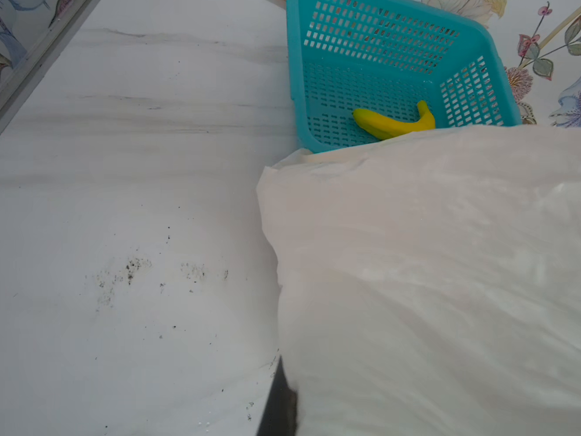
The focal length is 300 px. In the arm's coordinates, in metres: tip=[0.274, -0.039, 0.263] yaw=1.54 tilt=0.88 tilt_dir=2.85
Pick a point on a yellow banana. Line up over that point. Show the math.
Yellow banana: pixel (378, 124)
Where the gripper would land: (223, 338)
Offset right in the image: about 0.204 m
Offset up in the image: about 0.273 m
Image right, in the arm's axes = (cos(yaw), sin(yaw)) = (cos(1.54), sin(1.54)) = (0.031, 1.000)
Image up, in the arm's axes = (-sin(yaw), cos(yaw)) = (-1.000, 0.031)
Move = offset right * image right + offset up * image up = 0.204 * (0.031, 1.000) + 0.273 * (-1.000, 0.031) = (-0.267, 0.212) m
New position = tip + move = (0.274, -0.039) + (-0.267, 0.212) = (0.007, 0.173) m
Distance to move = sqrt((-0.267)^2 + 0.212^2) = 0.341 m
Lined up before moving (within 0.02 m)? 0.341 >= 0.02, so no
